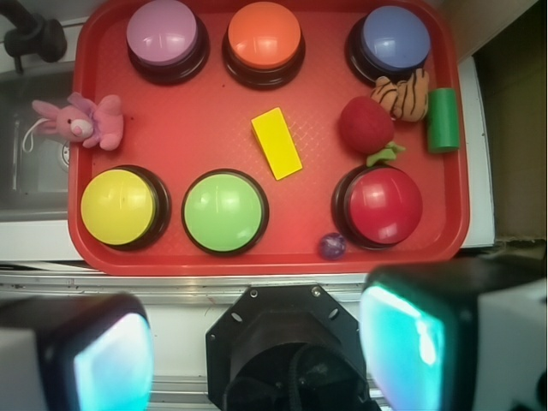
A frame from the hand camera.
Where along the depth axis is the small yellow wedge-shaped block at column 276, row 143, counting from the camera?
27.5 centimeters
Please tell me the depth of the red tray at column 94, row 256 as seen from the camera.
27.7 centimeters
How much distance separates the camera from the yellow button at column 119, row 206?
25.7 centimeters
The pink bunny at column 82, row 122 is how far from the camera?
25.2 centimeters
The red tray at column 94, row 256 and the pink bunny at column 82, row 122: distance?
13.1 centimeters
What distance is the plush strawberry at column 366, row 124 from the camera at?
25.7 centimeters
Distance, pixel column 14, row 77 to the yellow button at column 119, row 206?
22.1 centimeters
